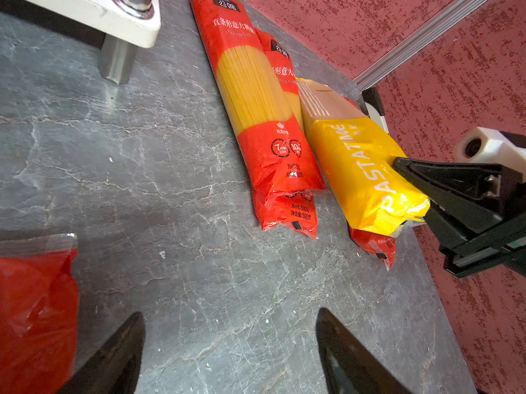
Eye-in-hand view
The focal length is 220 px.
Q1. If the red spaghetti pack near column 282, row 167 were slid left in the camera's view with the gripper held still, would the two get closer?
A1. Yes

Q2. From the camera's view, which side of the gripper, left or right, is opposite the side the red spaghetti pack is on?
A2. Left

